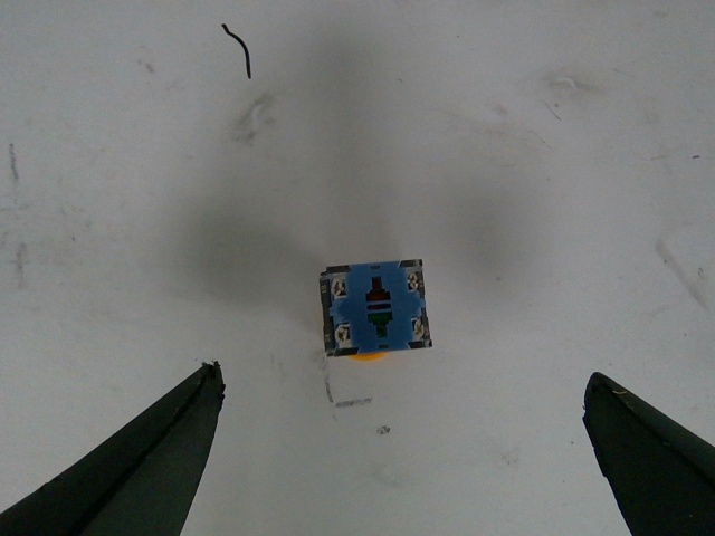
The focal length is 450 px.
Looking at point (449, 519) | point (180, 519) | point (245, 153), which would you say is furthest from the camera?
point (245, 153)

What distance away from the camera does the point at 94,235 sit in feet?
0.70

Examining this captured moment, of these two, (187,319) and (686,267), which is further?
(686,267)

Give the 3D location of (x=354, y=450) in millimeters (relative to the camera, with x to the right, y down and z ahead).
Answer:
(-1, 81, 206)

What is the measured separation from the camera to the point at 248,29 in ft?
0.78

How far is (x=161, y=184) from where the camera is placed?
0.22 m

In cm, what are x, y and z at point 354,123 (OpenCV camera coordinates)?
(-0.1, -7.9, 23.3)

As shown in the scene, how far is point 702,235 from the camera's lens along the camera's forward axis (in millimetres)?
237

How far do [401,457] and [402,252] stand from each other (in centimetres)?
9.7

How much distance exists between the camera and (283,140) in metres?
0.23

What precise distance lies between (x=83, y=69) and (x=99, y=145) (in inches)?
1.70

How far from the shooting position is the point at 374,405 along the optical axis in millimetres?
210

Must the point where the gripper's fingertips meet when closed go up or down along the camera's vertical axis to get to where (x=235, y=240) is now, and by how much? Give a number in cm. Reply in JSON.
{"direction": "up", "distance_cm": 3.8}

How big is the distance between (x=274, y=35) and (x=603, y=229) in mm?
204

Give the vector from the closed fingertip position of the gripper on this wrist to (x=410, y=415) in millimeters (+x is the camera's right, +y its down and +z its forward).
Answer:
(16, 45, 108)

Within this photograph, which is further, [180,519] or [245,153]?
[245,153]

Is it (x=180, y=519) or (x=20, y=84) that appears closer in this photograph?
(x=180, y=519)

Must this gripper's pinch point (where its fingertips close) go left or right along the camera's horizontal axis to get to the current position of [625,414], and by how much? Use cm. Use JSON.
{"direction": "right", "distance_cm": 4.3}

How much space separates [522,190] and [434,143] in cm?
5.2

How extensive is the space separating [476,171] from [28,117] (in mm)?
229

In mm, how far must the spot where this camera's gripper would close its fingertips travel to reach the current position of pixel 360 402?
115

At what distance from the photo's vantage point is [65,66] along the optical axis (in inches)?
8.92

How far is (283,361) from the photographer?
21.0 centimetres

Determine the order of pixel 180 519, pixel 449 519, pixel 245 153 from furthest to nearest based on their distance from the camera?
1. pixel 245 153
2. pixel 449 519
3. pixel 180 519

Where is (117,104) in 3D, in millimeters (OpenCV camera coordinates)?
(-122, -87, 225)

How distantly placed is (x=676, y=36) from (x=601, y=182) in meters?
0.11

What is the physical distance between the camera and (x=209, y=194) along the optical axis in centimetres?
22.1
